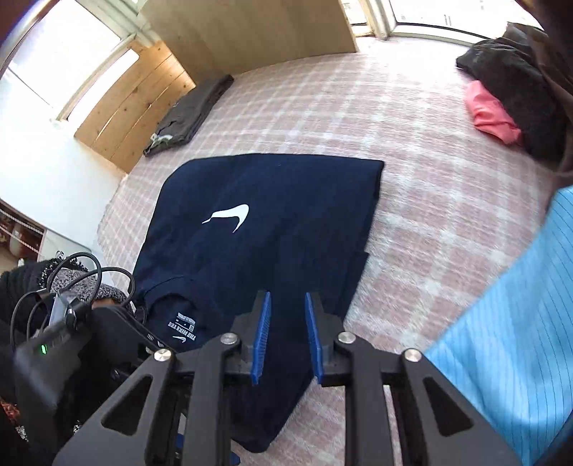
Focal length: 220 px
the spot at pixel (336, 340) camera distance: 0.079 m
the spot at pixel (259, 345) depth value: 0.082 m
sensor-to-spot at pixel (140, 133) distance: 0.609 m
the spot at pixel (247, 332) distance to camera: 0.089 m
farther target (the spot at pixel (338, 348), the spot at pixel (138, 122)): the spot at pixel (138, 122)
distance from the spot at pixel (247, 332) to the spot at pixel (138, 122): 0.858 m
